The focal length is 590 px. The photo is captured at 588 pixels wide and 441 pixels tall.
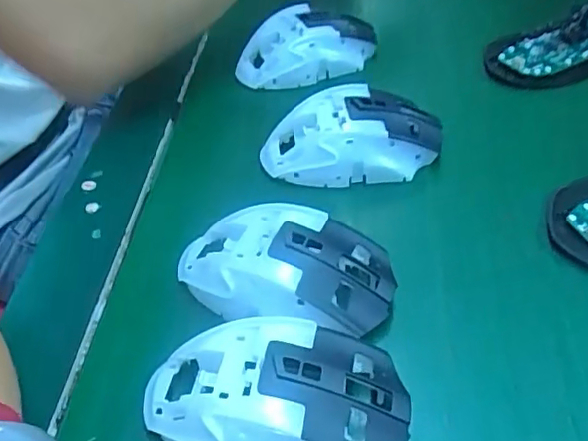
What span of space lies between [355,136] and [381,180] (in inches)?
1.28

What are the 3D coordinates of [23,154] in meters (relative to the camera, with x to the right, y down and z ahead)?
(-0.281, -0.069, 0.599)

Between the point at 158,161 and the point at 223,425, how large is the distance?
232 millimetres

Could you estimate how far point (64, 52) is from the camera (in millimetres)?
391

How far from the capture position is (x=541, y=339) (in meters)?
0.291

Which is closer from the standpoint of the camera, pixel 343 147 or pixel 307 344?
pixel 307 344

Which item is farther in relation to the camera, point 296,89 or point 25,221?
point 25,221

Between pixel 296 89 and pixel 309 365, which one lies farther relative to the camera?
pixel 296 89

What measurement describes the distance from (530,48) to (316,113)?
18.9 cm

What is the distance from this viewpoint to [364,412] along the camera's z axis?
0.786 feet

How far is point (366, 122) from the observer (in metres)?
0.368

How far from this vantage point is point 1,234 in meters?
0.567

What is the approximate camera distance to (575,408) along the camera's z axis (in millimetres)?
267

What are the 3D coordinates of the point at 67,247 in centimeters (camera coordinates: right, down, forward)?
(-23.1, 2.8, 58.7)

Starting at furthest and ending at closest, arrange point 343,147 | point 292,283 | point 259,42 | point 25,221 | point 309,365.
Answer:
point 25,221 > point 259,42 > point 343,147 > point 292,283 > point 309,365

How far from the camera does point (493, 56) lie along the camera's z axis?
1.503ft

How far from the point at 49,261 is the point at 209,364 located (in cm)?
39.7

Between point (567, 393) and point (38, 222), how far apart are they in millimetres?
507

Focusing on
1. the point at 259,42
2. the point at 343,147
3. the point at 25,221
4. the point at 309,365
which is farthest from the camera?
the point at 25,221

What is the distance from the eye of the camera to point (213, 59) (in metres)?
0.483

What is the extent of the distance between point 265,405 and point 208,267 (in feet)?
0.301

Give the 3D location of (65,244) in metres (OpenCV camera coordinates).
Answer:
(-0.233, 0.025, 0.586)

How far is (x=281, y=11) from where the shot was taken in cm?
46.3
